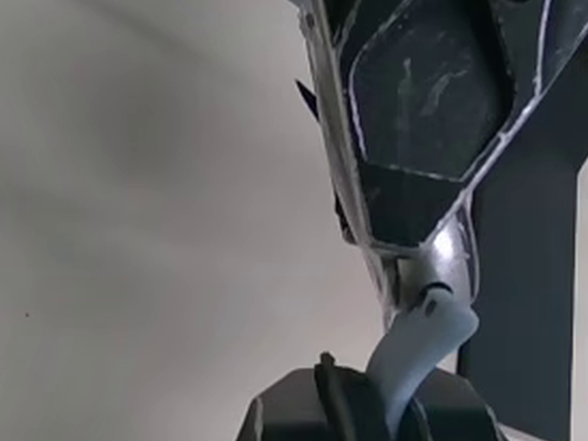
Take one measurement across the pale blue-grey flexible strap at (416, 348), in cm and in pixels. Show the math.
True size ~ 1.1 cm
Edges: (381, 392), (456, 299)
Size in pixels = sqrt((456 - 381)**2 + (392 - 299)**2) = 119 px
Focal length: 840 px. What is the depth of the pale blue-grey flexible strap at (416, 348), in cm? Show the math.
Distance = focal length * true size / size in pixels = 840 * 1.1 / 119 = 7.8 cm
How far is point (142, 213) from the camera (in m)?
0.16
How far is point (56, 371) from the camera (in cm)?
14.7
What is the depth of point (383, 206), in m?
0.07
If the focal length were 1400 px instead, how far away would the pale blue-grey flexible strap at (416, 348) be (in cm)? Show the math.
Distance = focal length * true size / size in pixels = 1400 * 1.1 / 119 = 12.9 cm
